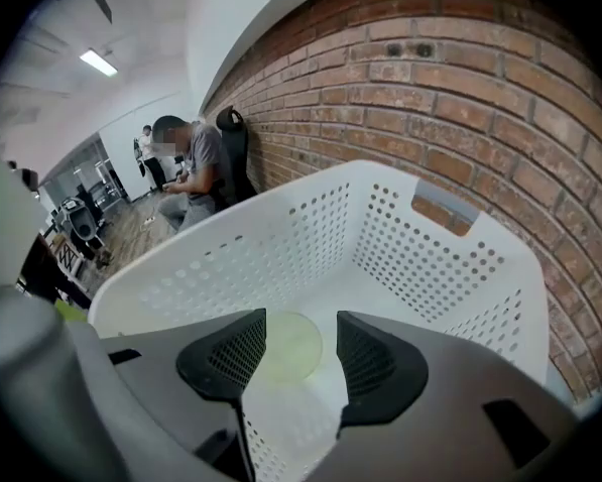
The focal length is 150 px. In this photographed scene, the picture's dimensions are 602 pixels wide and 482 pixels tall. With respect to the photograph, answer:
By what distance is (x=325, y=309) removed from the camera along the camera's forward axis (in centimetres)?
25.5

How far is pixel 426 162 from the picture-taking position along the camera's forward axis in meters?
0.27

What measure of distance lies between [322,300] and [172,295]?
22.7 cm

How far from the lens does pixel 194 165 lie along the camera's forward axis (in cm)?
72.7

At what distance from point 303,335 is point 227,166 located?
41.09 inches

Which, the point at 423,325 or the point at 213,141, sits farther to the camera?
the point at 213,141

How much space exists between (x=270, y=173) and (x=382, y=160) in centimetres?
82.5

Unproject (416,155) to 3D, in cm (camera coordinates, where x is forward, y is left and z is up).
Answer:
(27.6, -27.2, 19.8)

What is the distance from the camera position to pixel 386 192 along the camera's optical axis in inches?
7.23

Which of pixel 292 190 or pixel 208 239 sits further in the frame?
pixel 292 190

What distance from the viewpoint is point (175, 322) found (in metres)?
0.13

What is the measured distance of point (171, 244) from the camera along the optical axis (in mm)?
103

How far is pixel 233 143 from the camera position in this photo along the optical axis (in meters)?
0.88

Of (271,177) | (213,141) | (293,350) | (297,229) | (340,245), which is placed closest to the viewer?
(297,229)

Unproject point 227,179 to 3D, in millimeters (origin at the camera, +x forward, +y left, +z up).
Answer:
(915, 492, 407)

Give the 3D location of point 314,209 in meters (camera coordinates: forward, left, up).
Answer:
(0.184, -0.016, 0.039)

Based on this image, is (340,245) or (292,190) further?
(340,245)

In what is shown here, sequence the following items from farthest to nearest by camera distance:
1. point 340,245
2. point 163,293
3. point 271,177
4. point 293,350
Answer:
point 271,177 → point 340,245 → point 293,350 → point 163,293

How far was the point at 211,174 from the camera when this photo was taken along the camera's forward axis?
2.516 ft

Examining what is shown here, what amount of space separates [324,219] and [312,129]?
499 millimetres

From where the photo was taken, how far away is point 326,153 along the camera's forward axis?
20.28 inches

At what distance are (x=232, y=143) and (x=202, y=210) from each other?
0.51 m

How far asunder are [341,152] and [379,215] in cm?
36.1
